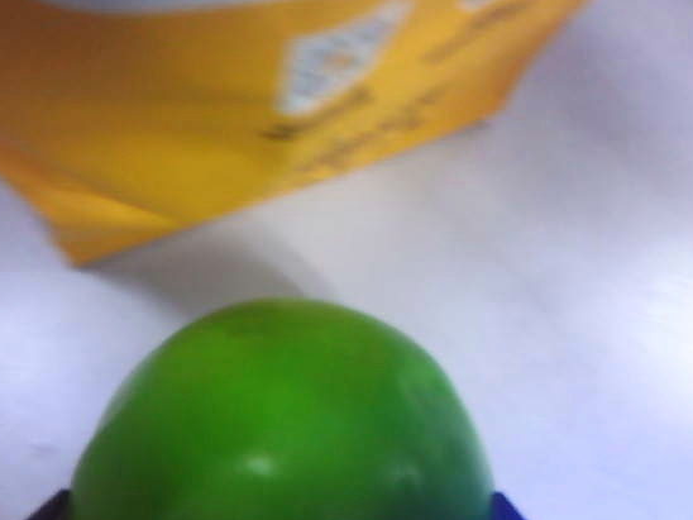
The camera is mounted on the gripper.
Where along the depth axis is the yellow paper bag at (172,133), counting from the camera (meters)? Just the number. 0.087
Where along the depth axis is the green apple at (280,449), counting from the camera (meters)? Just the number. 0.081
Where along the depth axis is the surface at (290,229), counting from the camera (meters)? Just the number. 0.173
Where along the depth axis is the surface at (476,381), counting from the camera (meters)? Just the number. 0.176
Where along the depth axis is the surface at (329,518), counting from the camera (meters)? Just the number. 0.079
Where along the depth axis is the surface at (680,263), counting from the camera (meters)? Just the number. 0.211
